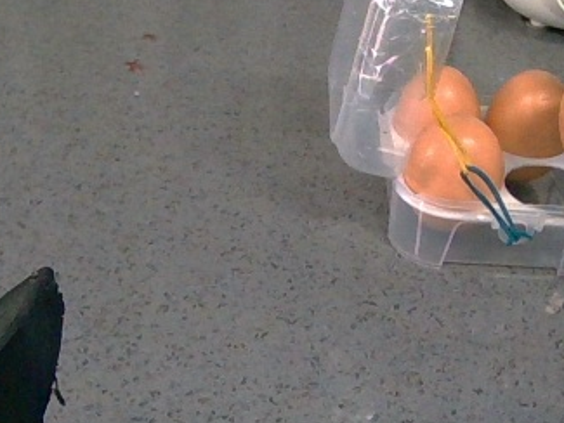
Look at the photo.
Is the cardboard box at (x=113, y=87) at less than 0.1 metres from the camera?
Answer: I can't see the cardboard box here.
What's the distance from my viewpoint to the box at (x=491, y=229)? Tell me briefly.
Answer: Maybe 0.297 metres.
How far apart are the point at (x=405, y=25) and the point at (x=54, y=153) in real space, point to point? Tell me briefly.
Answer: My estimate is 0.214 metres.
